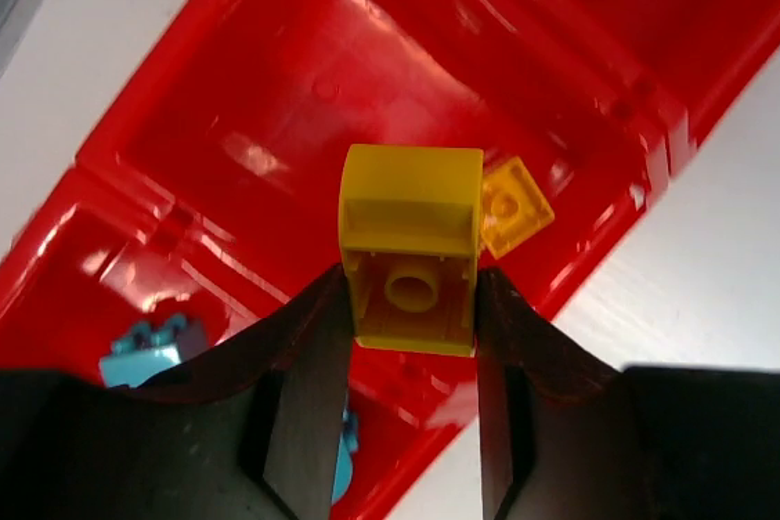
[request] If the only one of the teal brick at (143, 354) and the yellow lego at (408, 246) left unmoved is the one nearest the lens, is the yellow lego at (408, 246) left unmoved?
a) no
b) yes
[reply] b
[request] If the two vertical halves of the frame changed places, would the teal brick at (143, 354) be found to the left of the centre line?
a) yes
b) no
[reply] b
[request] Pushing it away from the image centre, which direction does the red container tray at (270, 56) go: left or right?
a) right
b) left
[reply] b
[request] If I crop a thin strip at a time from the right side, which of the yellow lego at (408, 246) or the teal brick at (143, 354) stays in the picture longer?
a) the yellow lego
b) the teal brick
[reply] b
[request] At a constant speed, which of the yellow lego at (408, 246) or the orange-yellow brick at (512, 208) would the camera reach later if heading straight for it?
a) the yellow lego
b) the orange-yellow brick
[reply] b
